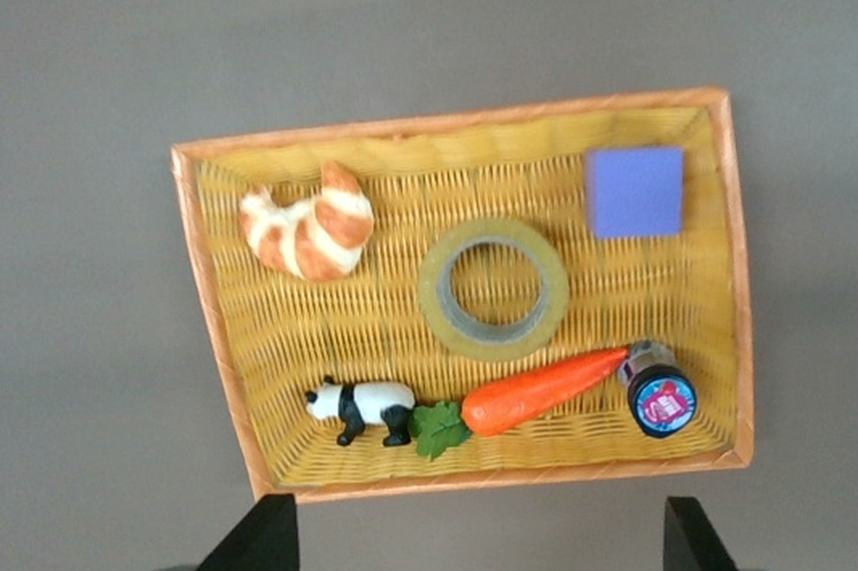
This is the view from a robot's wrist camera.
Input: Keeping the gripper fixed, which way in the image must the basket at 430,171 be moved to line up with it: left or right?
Output: Right.
Input: If the gripper's fingertips can travel only 22 cm, is the tape within reach? True or false?
Output: False.
Input: Would a 50 cm forward shift leave the gripper's fingertips beyond the basket at 430,171? True or false?
Output: True.
Input: Compared to the tape, which way vertically is the basket at 430,171 in the image, down or up?
Output: Up.
